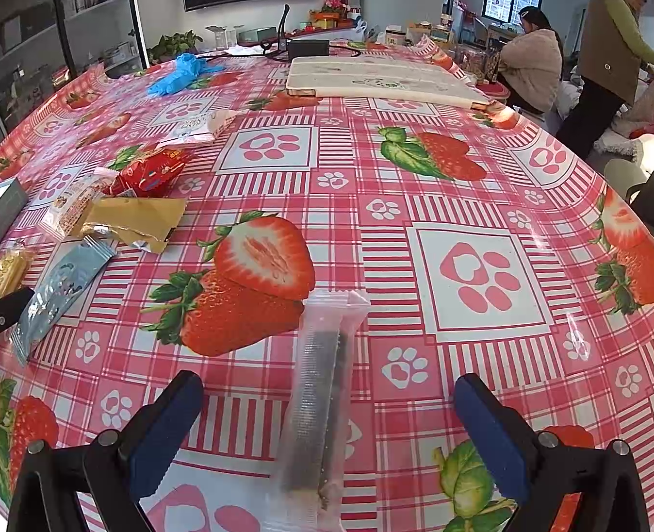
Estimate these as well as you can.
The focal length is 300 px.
How far into the scene is the spot at (540, 162), counting from the camera? Measure in millimetres. Roughly is fine. Reply in plain English. About 210 millimeters.
Find the distance between the spot at (400, 304) and the spot at (540, 162). Measure in millimetres. Roughly is fine. Reply in plain English. Roughly 212 millimeters in a straight line.
If I'm looking through this camera, how far away is the spot at (535, 97)? Measure in millimetres. Roughly is fine. Reply in plain English. 1299 millimeters.
